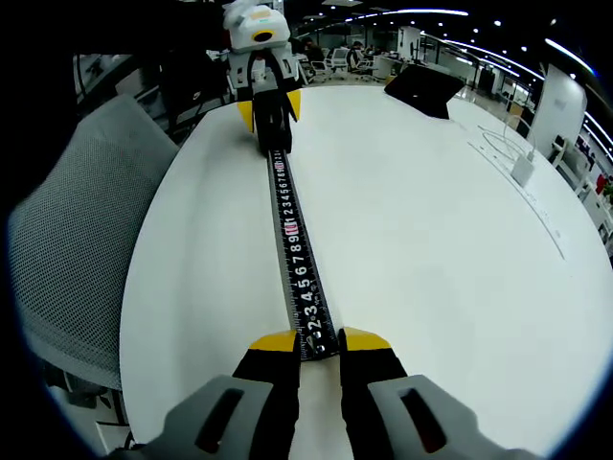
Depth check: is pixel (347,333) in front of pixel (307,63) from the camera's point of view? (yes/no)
Yes

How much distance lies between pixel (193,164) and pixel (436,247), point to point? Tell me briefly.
35.3cm

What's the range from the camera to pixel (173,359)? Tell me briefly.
Approximately 10.9cm.

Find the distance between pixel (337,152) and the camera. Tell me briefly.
Around 25.7cm.

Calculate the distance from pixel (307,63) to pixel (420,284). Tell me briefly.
It's about 475.7cm.

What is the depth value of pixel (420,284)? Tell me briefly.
About 14.2cm from the camera.

